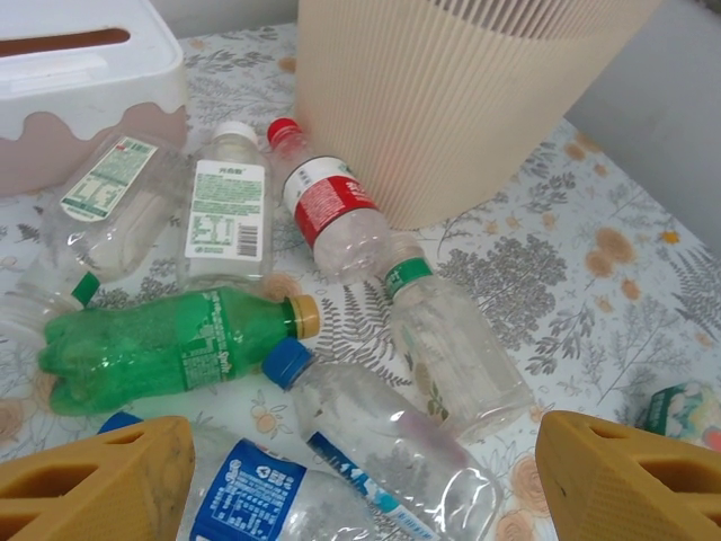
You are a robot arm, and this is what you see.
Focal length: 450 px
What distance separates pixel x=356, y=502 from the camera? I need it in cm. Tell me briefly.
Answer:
24.1 cm, roughly.
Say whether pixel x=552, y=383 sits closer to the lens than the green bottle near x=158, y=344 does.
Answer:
No.
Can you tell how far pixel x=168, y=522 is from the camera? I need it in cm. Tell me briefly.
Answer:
Looks like 8.4 cm.
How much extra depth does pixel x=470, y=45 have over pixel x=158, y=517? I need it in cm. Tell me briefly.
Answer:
The gap is 17.5 cm.
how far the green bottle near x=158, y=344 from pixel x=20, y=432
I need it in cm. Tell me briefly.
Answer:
I'd say 10.4 cm.
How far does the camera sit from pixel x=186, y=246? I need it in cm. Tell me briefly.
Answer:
30.7 cm from the camera.
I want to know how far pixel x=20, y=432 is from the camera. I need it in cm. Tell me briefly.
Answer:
It's 26.2 cm away.
